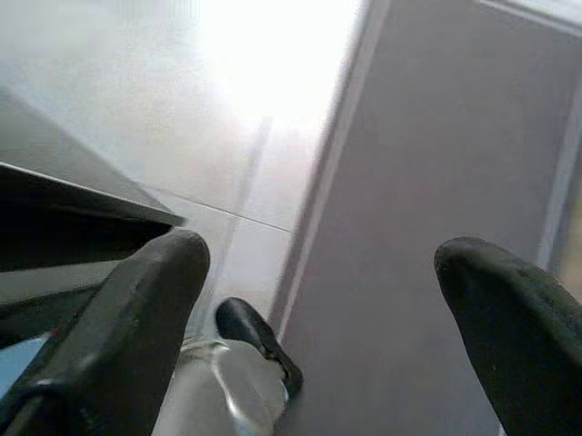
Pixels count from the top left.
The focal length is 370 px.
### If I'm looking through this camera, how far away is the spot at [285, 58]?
65.7cm.

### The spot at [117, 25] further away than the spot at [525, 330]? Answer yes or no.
Yes.

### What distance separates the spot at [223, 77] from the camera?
65.4cm.

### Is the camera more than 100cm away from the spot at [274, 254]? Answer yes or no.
No.

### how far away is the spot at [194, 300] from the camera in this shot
9.9cm.

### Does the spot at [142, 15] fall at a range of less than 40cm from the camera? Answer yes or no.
No.

